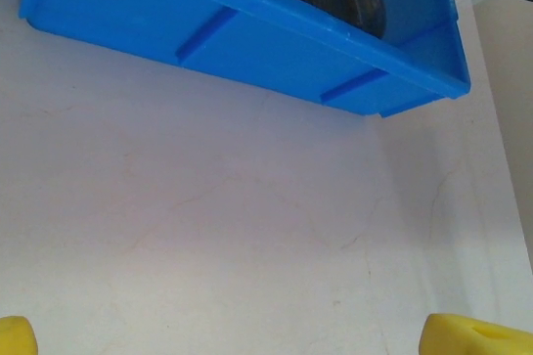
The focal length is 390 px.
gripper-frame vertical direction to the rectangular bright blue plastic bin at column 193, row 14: Up.
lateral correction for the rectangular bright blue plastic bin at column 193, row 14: Left.
